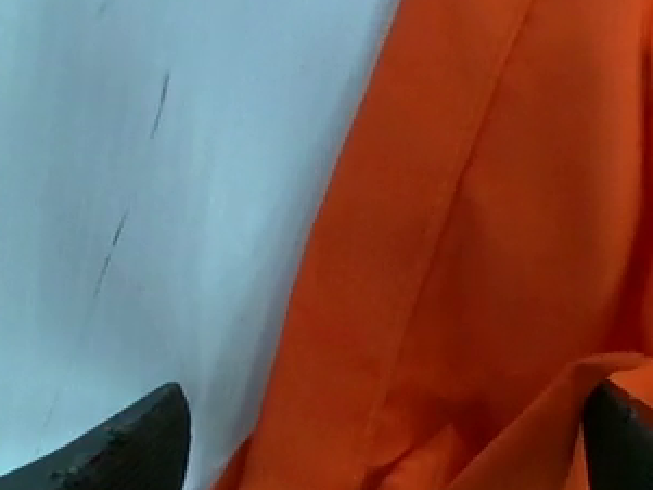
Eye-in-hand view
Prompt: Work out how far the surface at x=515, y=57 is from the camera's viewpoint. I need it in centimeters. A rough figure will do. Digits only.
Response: 14

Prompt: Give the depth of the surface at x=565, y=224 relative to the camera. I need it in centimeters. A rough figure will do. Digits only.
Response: 14

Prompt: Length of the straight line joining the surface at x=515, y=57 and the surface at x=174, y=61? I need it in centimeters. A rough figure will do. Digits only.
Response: 6

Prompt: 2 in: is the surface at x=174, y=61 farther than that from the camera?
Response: yes

